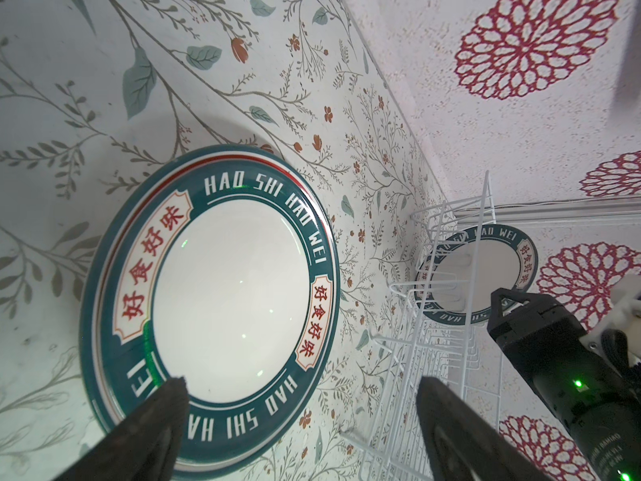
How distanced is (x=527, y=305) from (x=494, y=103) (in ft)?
1.17

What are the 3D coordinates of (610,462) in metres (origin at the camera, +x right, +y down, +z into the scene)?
(0.191, 0.137, 0.194)

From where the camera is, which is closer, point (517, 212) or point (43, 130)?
point (43, 130)

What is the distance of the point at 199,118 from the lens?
17.8 centimetres

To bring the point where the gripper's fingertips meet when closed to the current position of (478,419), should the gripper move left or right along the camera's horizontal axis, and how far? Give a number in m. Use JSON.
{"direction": "right", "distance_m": 0.050}

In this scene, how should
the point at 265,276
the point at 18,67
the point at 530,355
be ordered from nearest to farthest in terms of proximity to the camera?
the point at 18,67, the point at 265,276, the point at 530,355

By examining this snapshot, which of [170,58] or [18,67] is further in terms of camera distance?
[170,58]

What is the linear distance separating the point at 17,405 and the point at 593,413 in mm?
355

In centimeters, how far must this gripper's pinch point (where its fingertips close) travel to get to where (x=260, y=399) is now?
12.5

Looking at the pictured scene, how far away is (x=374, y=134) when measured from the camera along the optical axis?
384 millimetres

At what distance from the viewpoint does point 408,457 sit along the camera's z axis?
46.2 centimetres

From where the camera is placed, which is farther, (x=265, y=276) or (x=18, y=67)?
(x=265, y=276)

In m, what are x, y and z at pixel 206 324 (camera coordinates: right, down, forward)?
(-0.078, 0.053, 0.178)

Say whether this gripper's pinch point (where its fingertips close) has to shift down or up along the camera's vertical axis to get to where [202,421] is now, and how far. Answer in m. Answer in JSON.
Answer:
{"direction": "down", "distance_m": 0.053}

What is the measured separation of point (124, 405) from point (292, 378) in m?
0.12

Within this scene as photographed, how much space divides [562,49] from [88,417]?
24.11 inches

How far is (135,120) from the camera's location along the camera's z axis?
0.482ft

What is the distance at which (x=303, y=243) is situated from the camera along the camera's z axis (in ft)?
0.78

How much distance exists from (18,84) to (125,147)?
0.147ft

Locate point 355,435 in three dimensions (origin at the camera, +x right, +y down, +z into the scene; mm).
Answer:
(42, 223, 334)

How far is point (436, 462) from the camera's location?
0.09 meters

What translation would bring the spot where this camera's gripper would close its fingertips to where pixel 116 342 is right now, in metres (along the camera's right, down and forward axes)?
(-0.089, -0.005, 0.026)

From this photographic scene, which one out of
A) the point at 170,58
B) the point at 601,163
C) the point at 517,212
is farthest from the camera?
the point at 517,212

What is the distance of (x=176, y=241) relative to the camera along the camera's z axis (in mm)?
152

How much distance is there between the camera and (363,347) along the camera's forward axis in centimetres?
35.0

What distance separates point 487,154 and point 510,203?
0.23 metres

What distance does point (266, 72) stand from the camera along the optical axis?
0.743 feet
